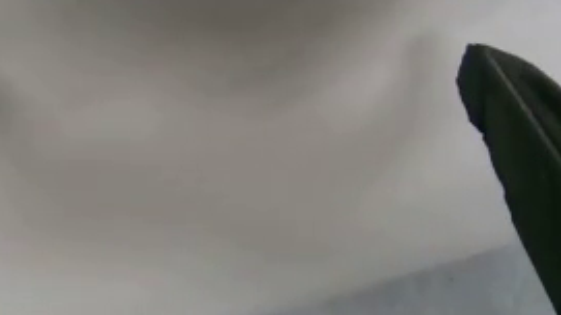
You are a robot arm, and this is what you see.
Question: What depth would a depth sensor at the camera report for point 303,220?
a) 891 millimetres
b) 501 millimetres
c) 282 millimetres
Answer: c)

Question: quick q: point 71,272 under 500 millimetres from the cam?
a) No
b) Yes
Answer: b)

Question: What margin of depth does point 139,264 have over point 98,17?
a) 154 millimetres
b) 289 millimetres
c) 543 millimetres
Answer: a)

Question: How far is point 518,25 beyond point 292,17 as seen from the camera?
a) 67 millimetres
b) 19 millimetres
c) 35 millimetres
d) 126 millimetres
Answer: c)

Question: depth of point 346,144
a) 220 millimetres
b) 104 millimetres
c) 49 millimetres
Answer: a)

